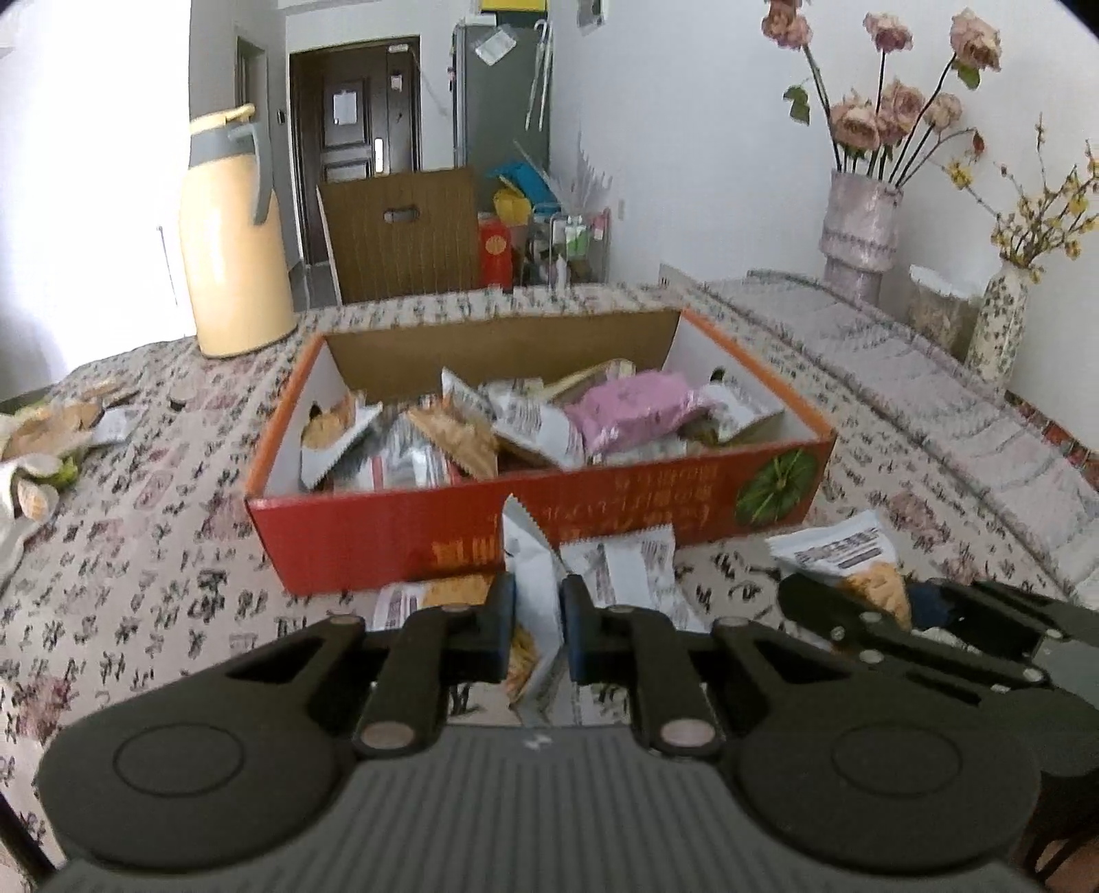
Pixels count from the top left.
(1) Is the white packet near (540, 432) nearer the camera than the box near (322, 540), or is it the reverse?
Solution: The box, by the look of it.
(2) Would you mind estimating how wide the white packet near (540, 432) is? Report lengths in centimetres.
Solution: The white packet near (540, 432): about 5.4 cm.
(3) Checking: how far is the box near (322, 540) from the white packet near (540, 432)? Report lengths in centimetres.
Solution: Straight line: 13.4 cm.
